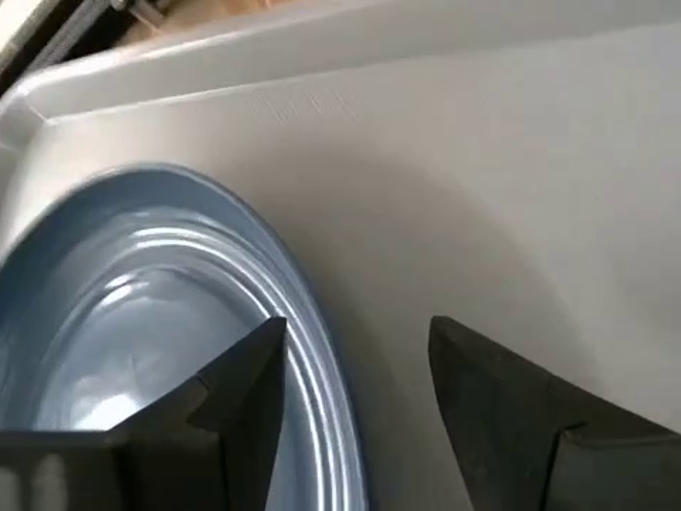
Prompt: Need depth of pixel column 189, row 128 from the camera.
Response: Somewhere near 0.216 m.

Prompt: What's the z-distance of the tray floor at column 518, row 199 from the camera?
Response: It's about 0.135 m away.

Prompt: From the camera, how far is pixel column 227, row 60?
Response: 0.195 m or so.

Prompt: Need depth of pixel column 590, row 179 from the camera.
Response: Maybe 0.126 m.

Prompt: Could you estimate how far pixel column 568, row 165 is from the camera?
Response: Roughly 0.130 m.

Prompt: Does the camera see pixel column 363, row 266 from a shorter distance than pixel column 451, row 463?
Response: no

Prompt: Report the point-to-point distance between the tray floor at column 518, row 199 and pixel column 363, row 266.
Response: approx 0.053 m

